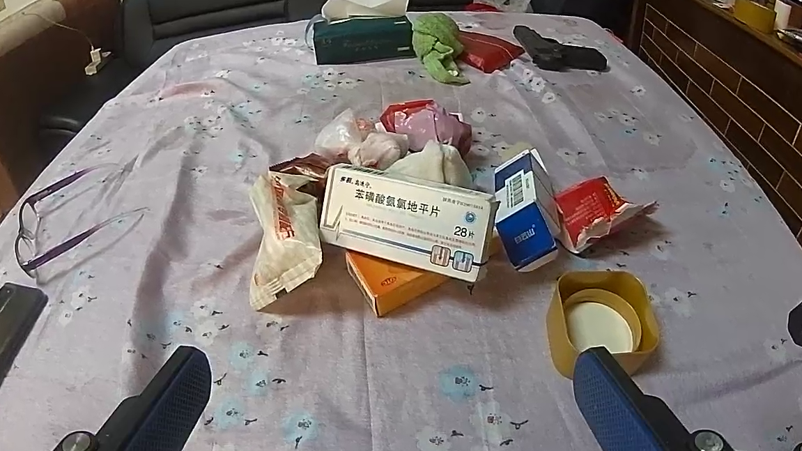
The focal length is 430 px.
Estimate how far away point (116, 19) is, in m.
1.49
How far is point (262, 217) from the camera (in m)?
0.28
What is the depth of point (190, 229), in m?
0.34
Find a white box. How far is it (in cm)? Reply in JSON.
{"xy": [424, 225], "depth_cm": 25.6}
